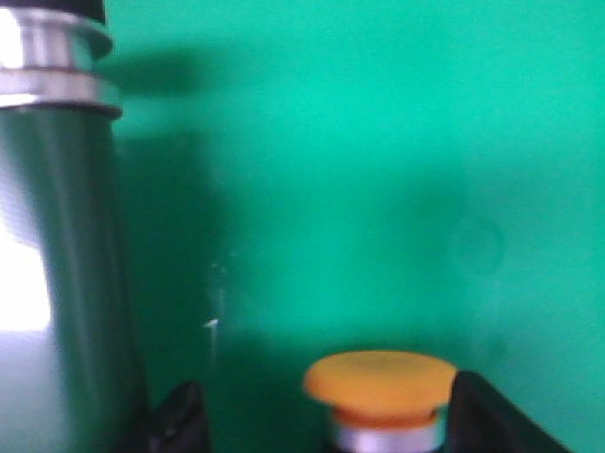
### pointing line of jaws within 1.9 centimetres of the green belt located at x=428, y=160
no

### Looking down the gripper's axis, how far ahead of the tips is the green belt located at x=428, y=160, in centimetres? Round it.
about 6 centimetres

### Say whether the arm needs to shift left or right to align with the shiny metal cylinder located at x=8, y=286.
left

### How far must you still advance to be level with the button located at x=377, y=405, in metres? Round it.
about 0.01 metres

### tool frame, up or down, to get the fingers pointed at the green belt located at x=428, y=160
up

